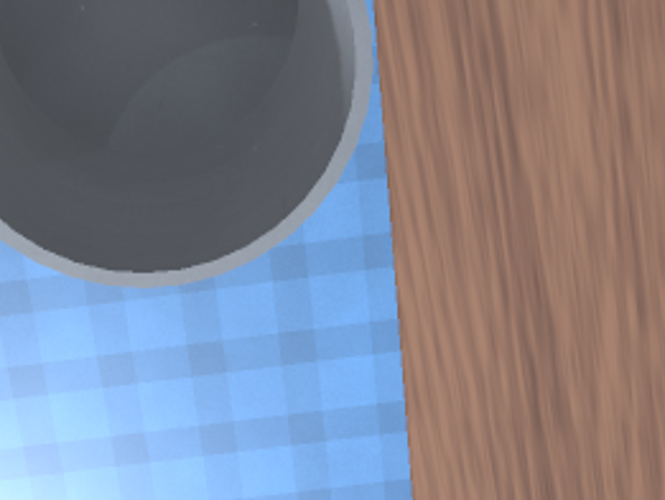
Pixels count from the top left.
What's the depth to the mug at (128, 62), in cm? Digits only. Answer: 27.6
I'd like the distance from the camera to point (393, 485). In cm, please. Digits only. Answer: 33.3
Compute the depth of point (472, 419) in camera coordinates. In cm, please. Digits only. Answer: 33.0
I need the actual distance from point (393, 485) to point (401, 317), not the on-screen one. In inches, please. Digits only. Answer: 2.1
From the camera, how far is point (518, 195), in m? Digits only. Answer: 0.309
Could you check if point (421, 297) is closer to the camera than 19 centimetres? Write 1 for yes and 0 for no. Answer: 0
